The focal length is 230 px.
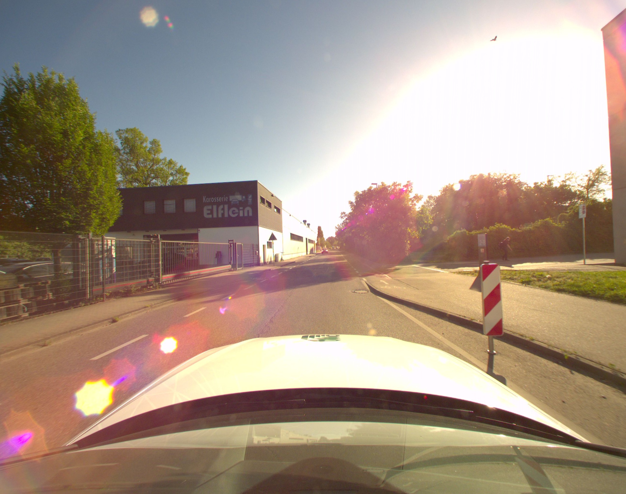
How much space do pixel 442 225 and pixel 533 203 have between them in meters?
23.3

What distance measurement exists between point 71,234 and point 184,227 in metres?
17.7

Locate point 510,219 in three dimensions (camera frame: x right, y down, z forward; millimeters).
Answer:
(32183, -4366, 38999)

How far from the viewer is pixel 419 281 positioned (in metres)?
10.3

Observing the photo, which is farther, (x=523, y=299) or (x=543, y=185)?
(x=543, y=185)

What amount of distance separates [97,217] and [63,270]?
6.61 ft

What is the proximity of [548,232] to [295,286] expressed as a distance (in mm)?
23794

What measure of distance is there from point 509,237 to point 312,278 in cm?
1578

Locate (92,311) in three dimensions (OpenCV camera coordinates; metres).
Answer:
(-6.10, 1.76, 6.35)

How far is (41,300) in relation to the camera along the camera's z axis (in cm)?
636

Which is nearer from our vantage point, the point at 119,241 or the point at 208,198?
the point at 119,241

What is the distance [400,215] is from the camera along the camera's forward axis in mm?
21385

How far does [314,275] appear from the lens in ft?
44.9

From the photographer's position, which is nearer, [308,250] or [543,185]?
[543,185]

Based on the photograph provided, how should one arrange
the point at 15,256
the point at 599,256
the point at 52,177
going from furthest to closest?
the point at 599,256 → the point at 52,177 → the point at 15,256

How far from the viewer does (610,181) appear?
11.3 meters

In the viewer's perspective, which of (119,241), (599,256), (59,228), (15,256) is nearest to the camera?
(15,256)

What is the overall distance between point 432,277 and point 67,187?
1379 cm

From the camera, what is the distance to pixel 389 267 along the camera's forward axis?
18631mm

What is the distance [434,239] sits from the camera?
7231 centimetres

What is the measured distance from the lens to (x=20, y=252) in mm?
5480

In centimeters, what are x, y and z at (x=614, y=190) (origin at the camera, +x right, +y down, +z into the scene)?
(1415, -259, 1116)

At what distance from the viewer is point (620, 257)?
11002 millimetres
